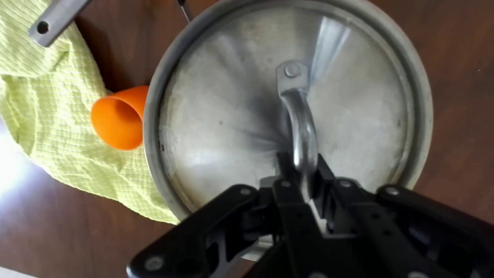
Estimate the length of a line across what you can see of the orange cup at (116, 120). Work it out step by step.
Actual span ~ 8.1 cm
Edge pixels: (114, 148), (120, 91)
Apparent span = sqrt((120 - 114)**2 + (148 - 91)**2) = 57 px
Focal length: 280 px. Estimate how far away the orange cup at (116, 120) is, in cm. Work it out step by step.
Depth = focal length * actual span / apparent span = 280 * 8.1 / 57 = 39.8 cm
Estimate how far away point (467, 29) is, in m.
0.335
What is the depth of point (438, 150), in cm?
41.7
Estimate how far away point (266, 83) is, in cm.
18.5
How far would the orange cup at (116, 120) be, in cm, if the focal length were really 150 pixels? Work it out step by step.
Depth = focal length * actual span / apparent span = 150 * 8.1 / 57 = 21.3 cm
